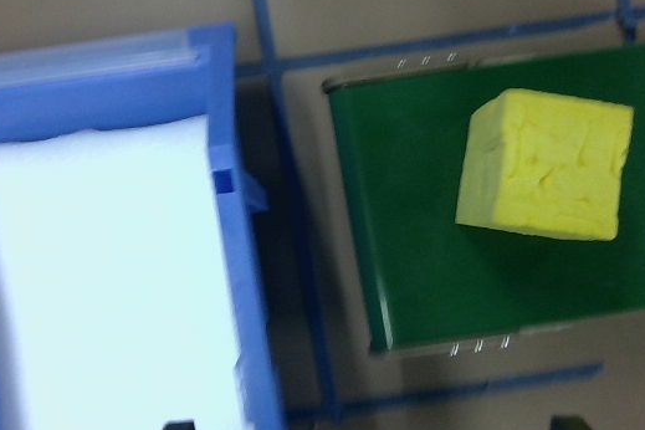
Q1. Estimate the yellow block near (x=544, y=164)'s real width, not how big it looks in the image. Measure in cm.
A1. 7.7 centimetres.

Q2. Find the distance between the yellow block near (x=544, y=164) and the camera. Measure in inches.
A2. 10.6 inches.

